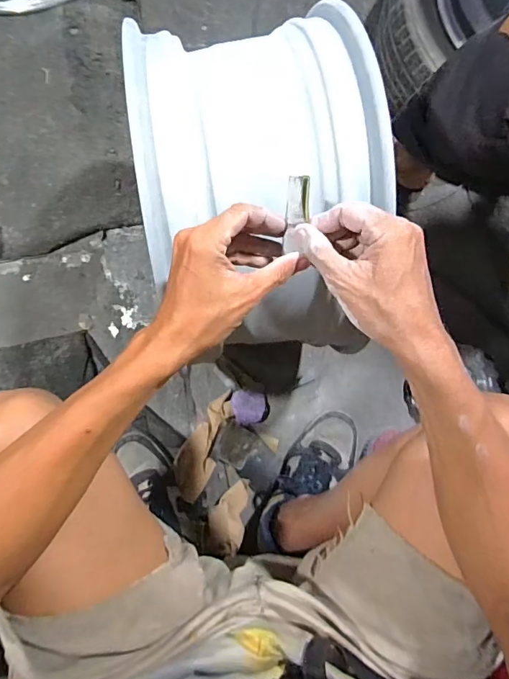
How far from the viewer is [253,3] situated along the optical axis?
35.35 inches

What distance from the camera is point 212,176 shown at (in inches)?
16.46

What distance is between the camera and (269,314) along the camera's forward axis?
0.506m

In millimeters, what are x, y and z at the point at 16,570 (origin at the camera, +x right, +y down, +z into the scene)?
(-173, 166, 321)

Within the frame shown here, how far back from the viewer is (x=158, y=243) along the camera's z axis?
1.304 feet

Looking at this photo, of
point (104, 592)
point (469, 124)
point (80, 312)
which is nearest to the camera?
point (104, 592)

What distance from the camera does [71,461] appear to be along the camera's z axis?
12.51 inches

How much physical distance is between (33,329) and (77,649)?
550mm

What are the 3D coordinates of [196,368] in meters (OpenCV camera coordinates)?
(-0.106, 0.049, 0.783)

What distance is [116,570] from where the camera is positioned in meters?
0.413

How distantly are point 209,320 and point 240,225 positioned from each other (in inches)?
3.10

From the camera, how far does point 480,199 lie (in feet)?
2.844

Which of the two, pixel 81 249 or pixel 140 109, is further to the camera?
pixel 81 249

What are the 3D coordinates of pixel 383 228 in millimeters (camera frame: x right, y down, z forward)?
(94, -82, 321)

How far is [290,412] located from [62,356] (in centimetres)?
41.7

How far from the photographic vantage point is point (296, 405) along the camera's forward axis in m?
0.793

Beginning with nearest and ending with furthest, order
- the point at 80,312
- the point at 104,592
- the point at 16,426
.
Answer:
the point at 16,426 < the point at 104,592 < the point at 80,312

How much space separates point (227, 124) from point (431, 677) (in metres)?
0.538

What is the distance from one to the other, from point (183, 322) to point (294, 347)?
508 mm

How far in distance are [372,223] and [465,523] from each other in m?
0.234

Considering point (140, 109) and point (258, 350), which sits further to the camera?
point (258, 350)

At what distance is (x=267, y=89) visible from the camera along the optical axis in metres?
0.420

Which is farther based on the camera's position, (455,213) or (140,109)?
(455,213)
